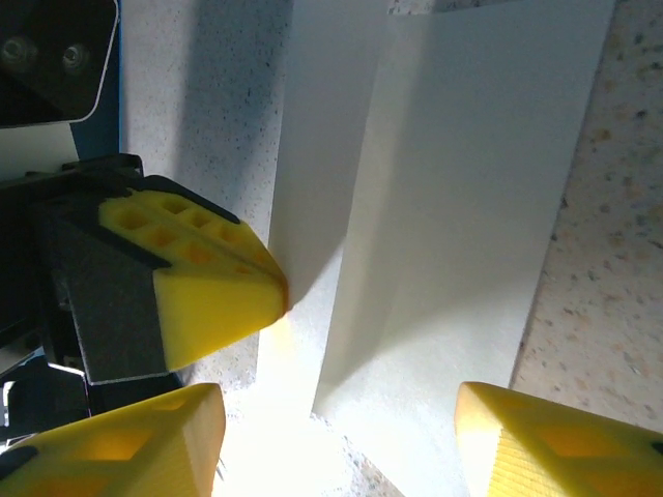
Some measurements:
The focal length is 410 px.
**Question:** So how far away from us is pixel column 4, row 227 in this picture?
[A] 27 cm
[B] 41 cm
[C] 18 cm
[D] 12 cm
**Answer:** [D] 12 cm

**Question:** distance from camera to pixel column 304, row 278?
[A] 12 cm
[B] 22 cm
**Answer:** [B] 22 cm

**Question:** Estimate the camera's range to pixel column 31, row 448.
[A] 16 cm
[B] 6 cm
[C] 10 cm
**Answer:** [B] 6 cm

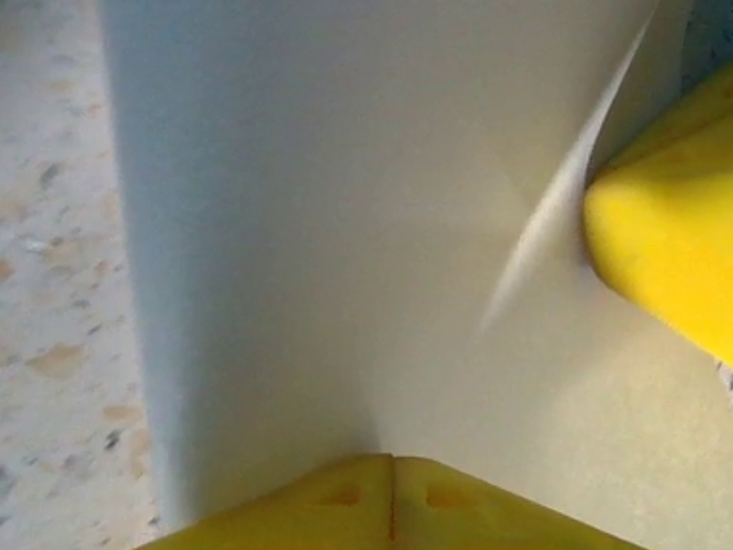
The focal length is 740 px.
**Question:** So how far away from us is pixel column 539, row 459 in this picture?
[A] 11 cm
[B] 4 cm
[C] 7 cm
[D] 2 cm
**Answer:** [A] 11 cm

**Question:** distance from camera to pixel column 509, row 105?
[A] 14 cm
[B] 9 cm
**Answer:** [B] 9 cm

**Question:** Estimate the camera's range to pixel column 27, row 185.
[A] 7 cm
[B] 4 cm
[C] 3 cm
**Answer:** [A] 7 cm

